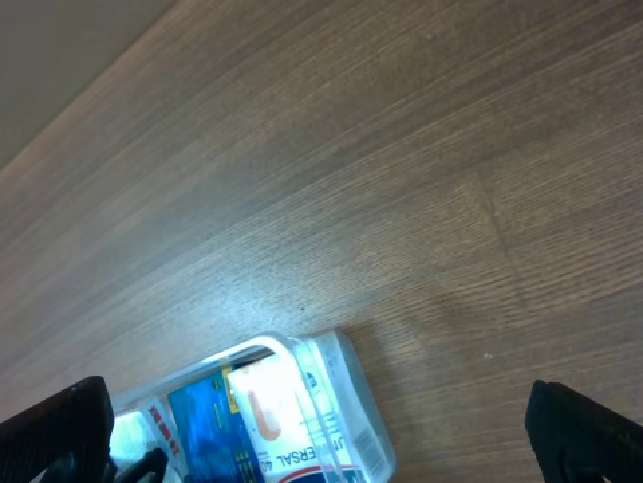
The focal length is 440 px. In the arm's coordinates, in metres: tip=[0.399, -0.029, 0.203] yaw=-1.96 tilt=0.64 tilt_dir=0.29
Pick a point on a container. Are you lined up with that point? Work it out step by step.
Container: at (291, 377)
Where the gripper would land if lowered vertically: (471, 309)
Gap right in the image ≈ -0.111 m
Gap up in the image ≈ -0.046 m
Image right, in the arm's axes = (cos(yaw), sin(yaw)) = (cos(-1.96), sin(-1.96)) = (-0.379, -0.925)
Image up, in the arm's axes = (-sin(yaw), cos(yaw)) = (0.925, -0.379)
Move = gap right × image right + gap up × image up = -0.111 × (-0.379, -0.925) + (-0.046) × (0.925, -0.379) = (0.000, 0.120) m
Goal = tip + move = (0.399, -0.029) + (0.000, 0.120) = (0.399, 0.091) m
Length of the move = √(0.000² + 0.120²) = 0.120 m
Lined up (within 0.02 m)? 0.120 ≥ 0.02, so no
